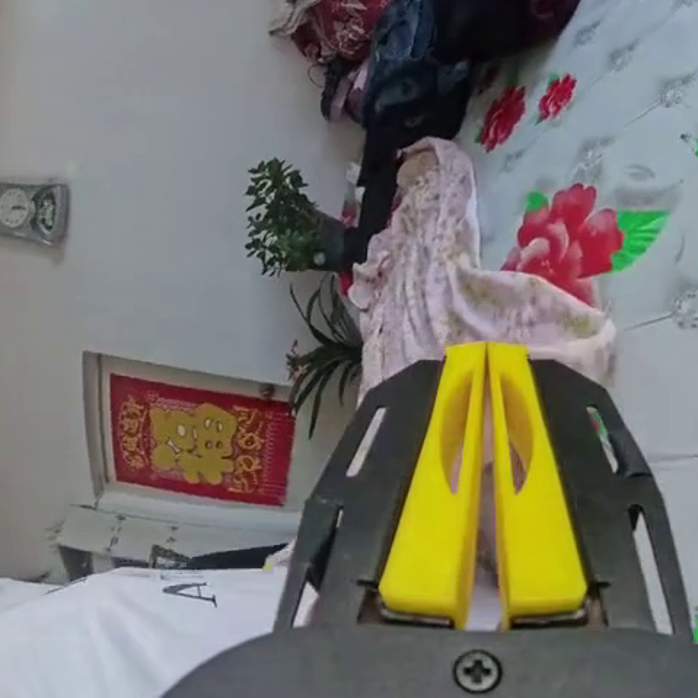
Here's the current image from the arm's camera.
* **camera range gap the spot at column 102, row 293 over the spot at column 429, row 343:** 1.159 m
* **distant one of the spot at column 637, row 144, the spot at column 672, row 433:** The spot at column 637, row 144
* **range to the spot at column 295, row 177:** 1.331 m
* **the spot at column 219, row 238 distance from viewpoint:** 1.792 m
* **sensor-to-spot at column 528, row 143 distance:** 0.498 m
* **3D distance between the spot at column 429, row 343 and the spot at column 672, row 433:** 0.456 m
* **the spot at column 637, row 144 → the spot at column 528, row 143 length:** 0.221 m
